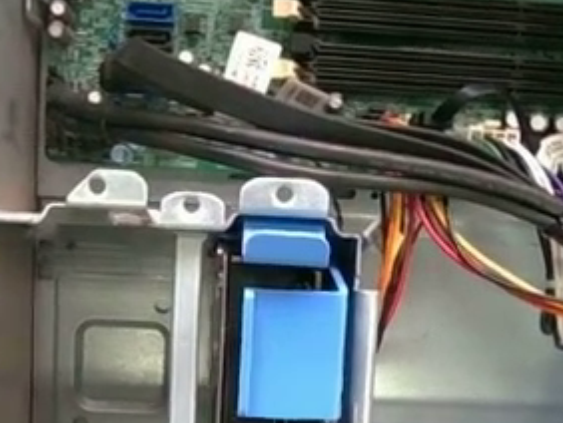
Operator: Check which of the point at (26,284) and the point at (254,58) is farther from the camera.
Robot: The point at (26,284).
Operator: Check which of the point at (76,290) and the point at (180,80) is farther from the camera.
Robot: The point at (76,290).
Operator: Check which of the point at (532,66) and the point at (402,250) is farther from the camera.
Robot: The point at (532,66).
